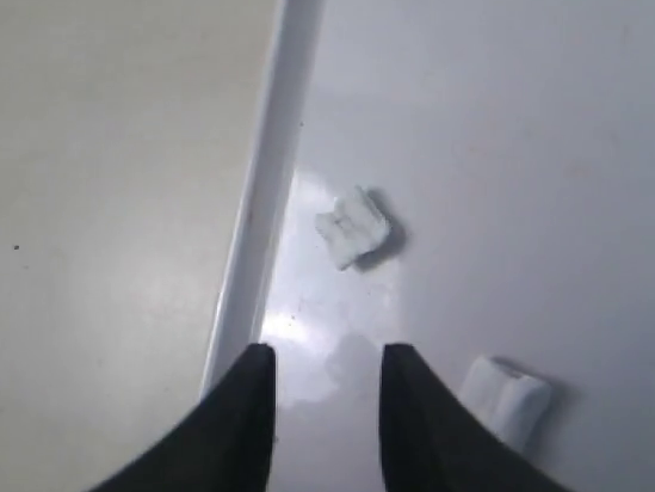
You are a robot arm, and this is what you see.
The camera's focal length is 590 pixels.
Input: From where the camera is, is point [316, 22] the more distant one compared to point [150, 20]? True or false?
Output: false
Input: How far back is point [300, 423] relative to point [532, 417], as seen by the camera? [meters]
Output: about 0.048 meters
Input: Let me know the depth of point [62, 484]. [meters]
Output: about 0.308 meters
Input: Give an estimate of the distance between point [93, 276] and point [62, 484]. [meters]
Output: about 0.106 meters
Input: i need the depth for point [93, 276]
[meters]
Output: about 0.316 meters
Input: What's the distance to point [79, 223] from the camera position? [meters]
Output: about 0.329 meters
